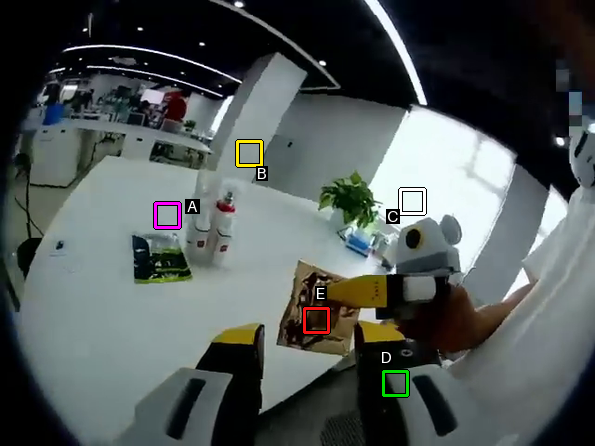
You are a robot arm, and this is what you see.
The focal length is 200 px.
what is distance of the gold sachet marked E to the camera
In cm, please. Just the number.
12.7
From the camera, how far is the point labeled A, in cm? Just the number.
43.4
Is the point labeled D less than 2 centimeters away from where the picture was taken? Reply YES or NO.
NO.
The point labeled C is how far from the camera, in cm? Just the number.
215.3
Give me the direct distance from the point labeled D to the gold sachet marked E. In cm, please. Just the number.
8.2
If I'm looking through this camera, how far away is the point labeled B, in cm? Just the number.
260.0
